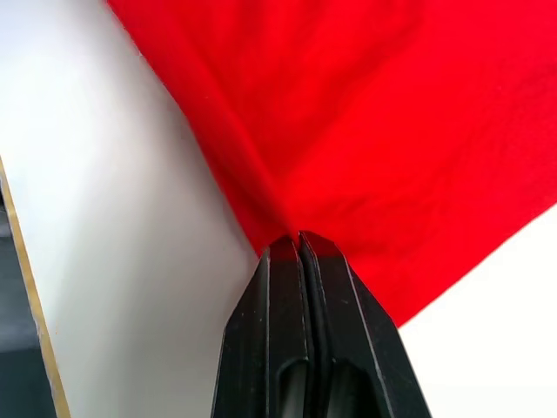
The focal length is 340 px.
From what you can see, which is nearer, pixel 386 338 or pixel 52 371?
pixel 386 338

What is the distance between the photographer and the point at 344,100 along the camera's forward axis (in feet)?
0.423

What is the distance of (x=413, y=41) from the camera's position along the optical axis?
5.63 inches

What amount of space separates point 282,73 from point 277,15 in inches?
1.14

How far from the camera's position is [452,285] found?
4.33 inches

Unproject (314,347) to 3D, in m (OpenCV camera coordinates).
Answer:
(0.006, 0.025, 0.060)

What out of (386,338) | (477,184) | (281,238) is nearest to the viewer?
(386,338)

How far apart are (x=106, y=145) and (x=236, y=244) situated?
6.8 cm

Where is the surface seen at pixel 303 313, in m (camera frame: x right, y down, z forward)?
(0.005, 0.020, 0.063)

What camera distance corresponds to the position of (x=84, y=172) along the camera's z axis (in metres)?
0.131

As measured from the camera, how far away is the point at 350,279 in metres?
0.070

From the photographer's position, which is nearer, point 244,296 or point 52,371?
point 244,296

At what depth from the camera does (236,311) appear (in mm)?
65

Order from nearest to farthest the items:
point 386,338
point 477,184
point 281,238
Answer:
point 386,338 → point 281,238 → point 477,184

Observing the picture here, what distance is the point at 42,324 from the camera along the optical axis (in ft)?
0.363

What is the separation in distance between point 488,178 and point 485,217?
1.6cm

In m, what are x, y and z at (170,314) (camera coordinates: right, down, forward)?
(-0.036, 0.036, 0.112)

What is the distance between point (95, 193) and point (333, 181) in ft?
0.291

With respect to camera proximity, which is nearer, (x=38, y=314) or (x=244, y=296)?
(x=244, y=296)

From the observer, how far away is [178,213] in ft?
0.407

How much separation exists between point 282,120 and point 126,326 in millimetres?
87

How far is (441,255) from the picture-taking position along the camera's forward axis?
112mm

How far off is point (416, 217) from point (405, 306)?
3.0cm
